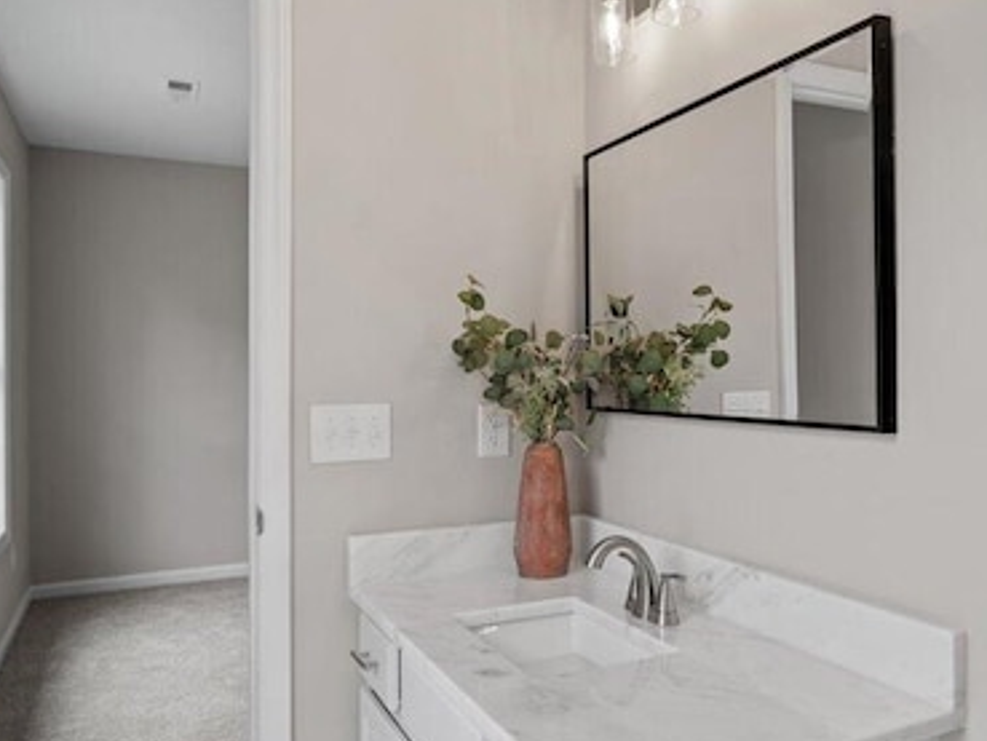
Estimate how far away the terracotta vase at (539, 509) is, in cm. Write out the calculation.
Edge pixels: (543, 440), (542, 580)
True size ≈ 30.4 cm
Size in the image = √((543 - 542)² + (580 - 440)²) = 140 px
Focal length ≈ 880 px
Distance from the camera = focal length × true size / size in the image = 880 × 30.4 / 140 = 191.1 cm
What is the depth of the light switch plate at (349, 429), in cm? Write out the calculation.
Edge pixels: (309, 433), (391, 433)
True size ≈ 17.9 cm
Size in the image = 391 - 309 = 82 px
Distance from the camera = focal length × true size / size in the image = 880 × 17.9 / 82 = 192.1 cm
